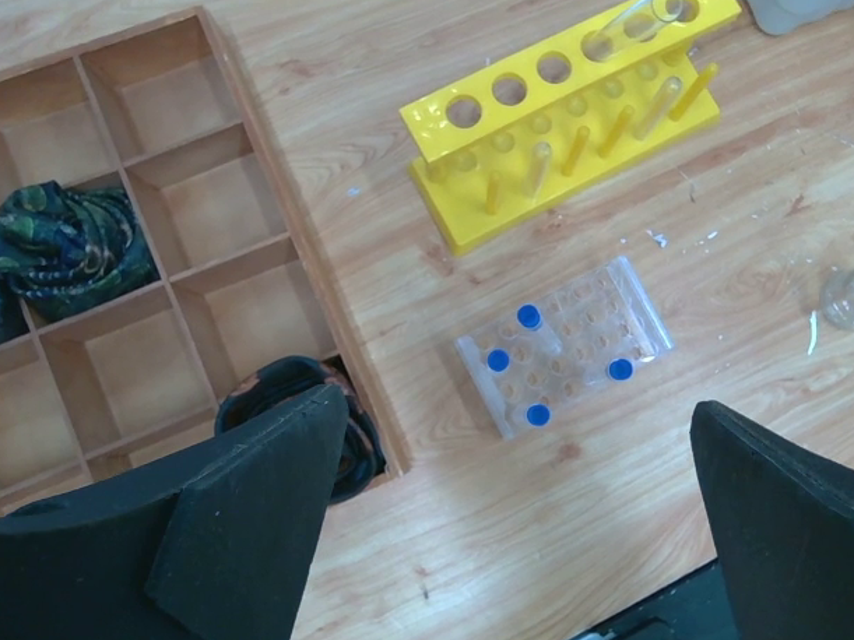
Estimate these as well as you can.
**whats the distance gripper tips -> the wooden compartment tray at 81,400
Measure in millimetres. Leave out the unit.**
366

